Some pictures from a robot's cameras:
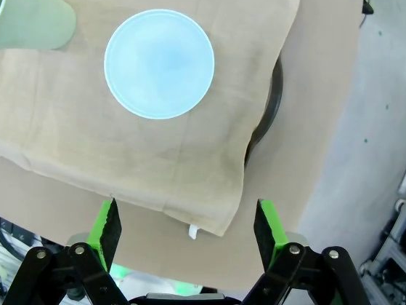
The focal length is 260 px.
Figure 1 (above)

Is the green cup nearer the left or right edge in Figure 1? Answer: left
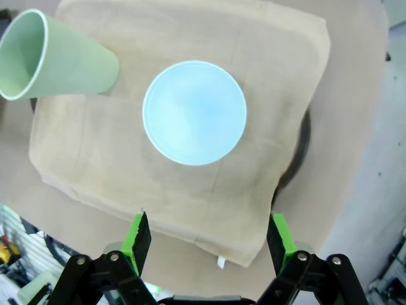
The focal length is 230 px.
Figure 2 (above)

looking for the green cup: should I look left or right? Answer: left
